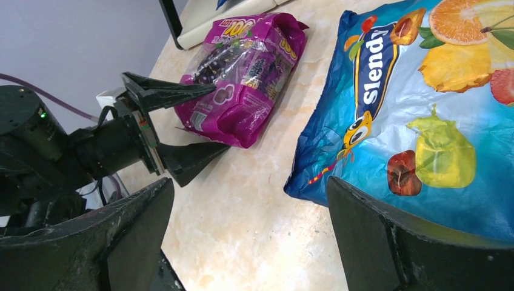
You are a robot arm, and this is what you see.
To reach the blue candy bag @ (407, 133) from the image centre, should the gripper move away from or towards the image's right edge?
Answer: towards
To reach the blue candy bag @ (407, 133) from the image centre, should the gripper move towards or away from the image's left edge?
Answer: away from
